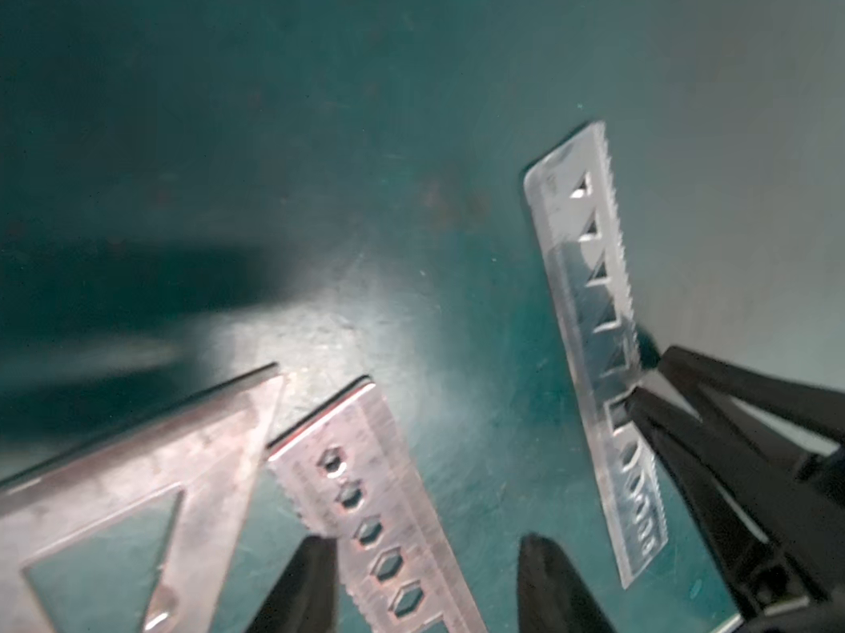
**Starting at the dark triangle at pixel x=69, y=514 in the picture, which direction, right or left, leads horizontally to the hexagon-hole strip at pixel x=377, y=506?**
Right

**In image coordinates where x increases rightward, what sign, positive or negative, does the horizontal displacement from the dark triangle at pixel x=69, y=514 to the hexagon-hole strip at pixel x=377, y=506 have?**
Positive

